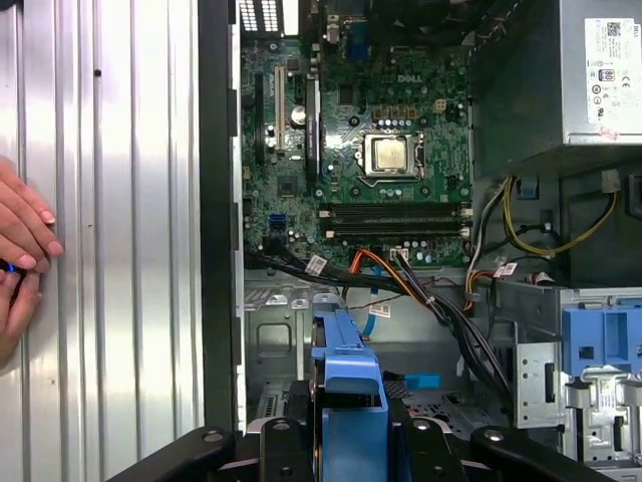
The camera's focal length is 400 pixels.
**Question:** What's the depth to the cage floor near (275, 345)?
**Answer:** 0.432 m

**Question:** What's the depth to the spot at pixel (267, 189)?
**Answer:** 0.420 m

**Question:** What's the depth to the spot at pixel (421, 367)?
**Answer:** 0.447 m

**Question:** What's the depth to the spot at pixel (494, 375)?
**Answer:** 0.330 m

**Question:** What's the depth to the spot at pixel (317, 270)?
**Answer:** 0.354 m

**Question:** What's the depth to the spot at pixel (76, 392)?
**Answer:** 0.424 m

